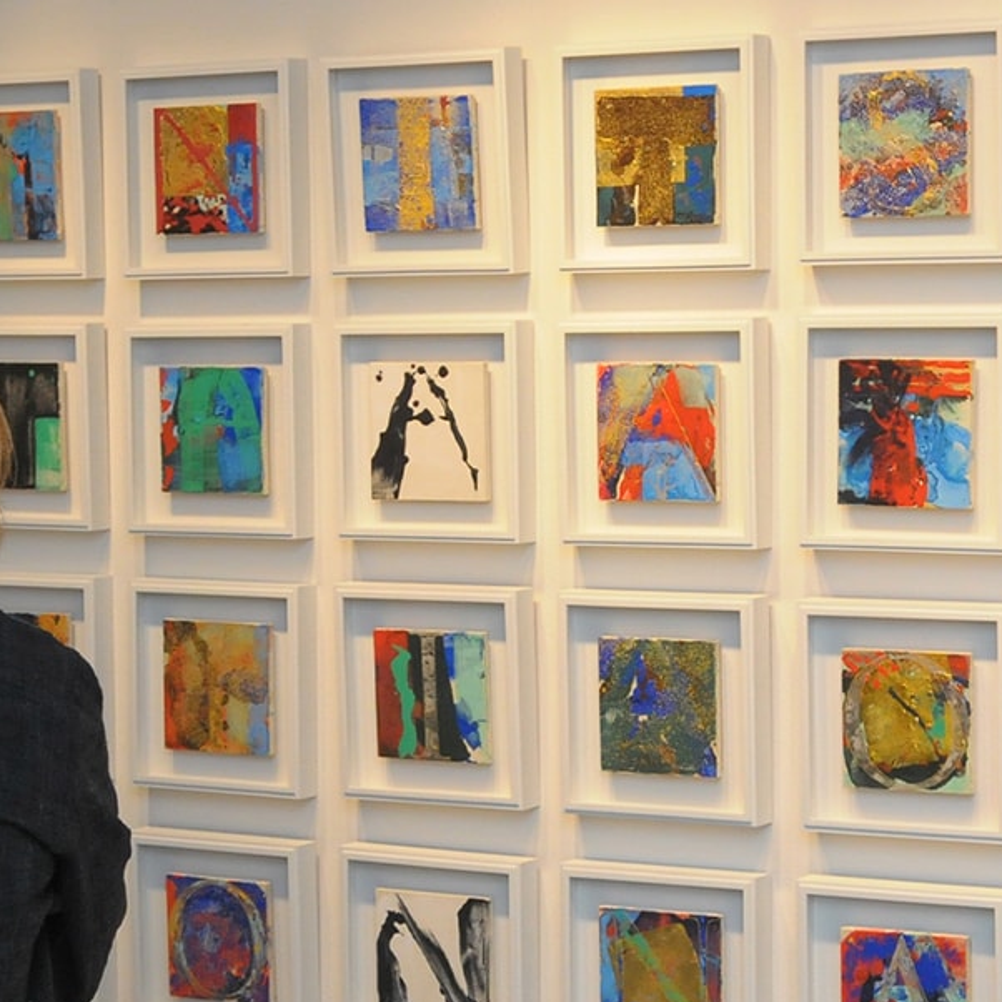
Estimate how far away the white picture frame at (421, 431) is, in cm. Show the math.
Edge pixels: (433, 319), (433, 542)
True size ≈ 26.6 cm
Size in the image = 542 - 319 = 223 px
Focal length ≈ 2380 px
Distance from the camera = focal length × true size / size in the image = 2380 × 26.6 / 223 = 283.9 cm
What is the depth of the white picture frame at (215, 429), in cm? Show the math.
Edge pixels: (215, 320), (215, 536)
True size ≈ 26.8 cm
Size in the image = 536 - 320 = 216 px
Distance from the camera = focal length × true size / size in the image = 2380 × 26.8 / 216 = 295.3 cm
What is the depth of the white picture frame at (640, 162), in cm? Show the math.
Edge pixels: (663, 44), (663, 270)
True size ≈ 25.4 cm
Size in the image = 270 - 44 = 226 px
Distance from the camera = focal length × true size / size in the image = 2380 × 25.4 / 226 = 267.5 cm
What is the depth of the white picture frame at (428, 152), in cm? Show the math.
Edge pixels: (425, 53), (425, 275)
True size ≈ 26.1 cm
Size in the image = 275 - 53 = 222 px
Distance from the camera = focal length × true size / size in the image = 2380 × 26.1 / 222 = 279.8 cm
